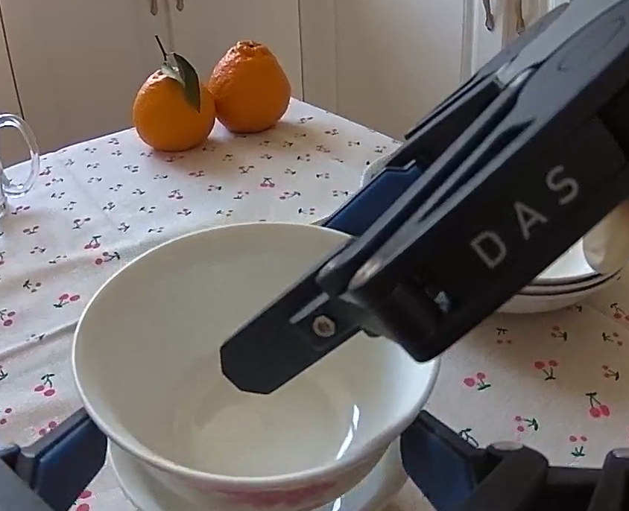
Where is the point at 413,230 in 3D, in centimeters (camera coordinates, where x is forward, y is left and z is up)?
(9.4, -1.7, 0.4)

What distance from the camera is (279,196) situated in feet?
1.423

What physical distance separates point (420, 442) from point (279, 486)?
0.116 feet

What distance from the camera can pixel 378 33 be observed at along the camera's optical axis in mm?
1206

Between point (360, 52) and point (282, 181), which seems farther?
point (360, 52)

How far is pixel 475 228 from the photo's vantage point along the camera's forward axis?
86 mm

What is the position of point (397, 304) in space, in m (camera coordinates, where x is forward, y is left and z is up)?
(0.092, -0.014, -0.008)

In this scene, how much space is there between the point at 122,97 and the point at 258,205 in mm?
924

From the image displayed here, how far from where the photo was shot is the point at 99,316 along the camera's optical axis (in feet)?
0.506

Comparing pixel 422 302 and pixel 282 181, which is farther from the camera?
pixel 282 181

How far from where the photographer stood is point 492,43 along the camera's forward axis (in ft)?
3.185

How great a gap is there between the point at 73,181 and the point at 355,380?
0.381 m

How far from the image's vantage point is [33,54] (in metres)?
1.007

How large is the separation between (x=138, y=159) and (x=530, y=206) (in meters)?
0.470

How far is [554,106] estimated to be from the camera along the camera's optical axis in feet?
0.270

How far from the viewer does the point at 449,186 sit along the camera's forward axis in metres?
0.094

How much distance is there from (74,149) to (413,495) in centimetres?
47.3

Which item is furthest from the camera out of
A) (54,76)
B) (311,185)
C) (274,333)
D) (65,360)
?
(54,76)

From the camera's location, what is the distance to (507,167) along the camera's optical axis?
0.082 meters

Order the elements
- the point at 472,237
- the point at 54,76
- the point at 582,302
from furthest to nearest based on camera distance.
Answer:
the point at 54,76 → the point at 582,302 → the point at 472,237

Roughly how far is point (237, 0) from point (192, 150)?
35.89 inches

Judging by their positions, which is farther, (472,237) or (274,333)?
(274,333)

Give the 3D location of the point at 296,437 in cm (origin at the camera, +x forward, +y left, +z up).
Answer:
(15.8, 0.5, -5.4)
